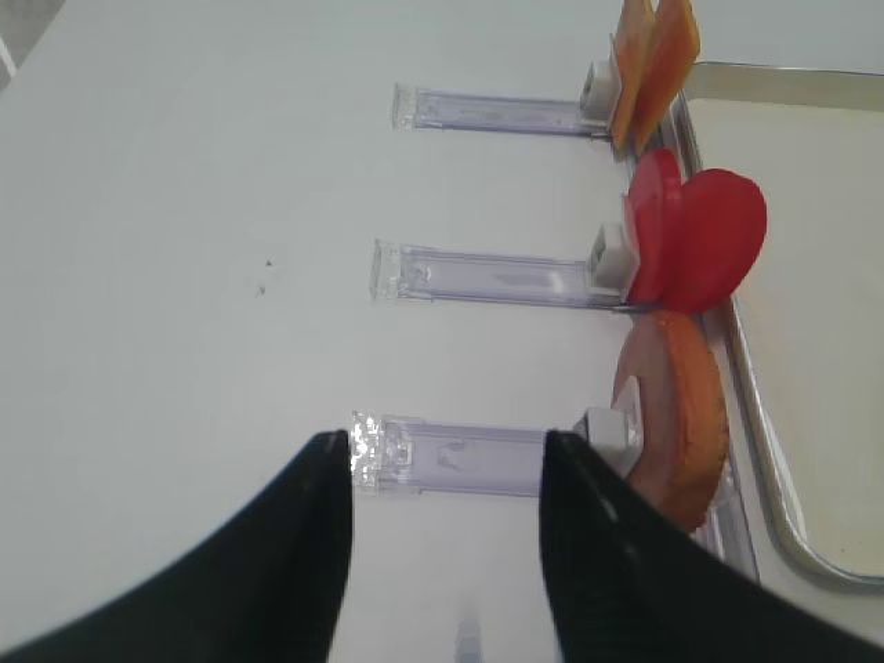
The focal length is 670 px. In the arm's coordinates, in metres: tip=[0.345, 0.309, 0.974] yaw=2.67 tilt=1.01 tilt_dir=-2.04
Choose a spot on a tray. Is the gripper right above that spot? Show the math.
Tray: pixel (815, 466)
Going straight down, the gripper lands at: (440, 659)
Offset right in the image ≈ 0.186 m
Offset up in the image ≈ 0.086 m
Image right, in the arm's axes = (cos(yaw), sin(yaw)) = (cos(2.67), sin(2.67)) = (-0.891, 0.454)
Image up, in the arm's axes = (-sin(yaw), cos(yaw)) = (-0.454, -0.891)
Move = offset right * image right + offset up * image up = 0.186 * (-0.891, 0.454) + 0.086 * (-0.454, -0.891) = (-0.205, 0.008) m
Goal = tip + move = (0.345, 0.309) + (-0.205, 0.008) = (0.140, 0.317) m
Length of the move = sqrt((-0.205)^2 + 0.008^2) = 0.205 m
Lined up (within 0.02 m)? 0.205 >= 0.02, so no
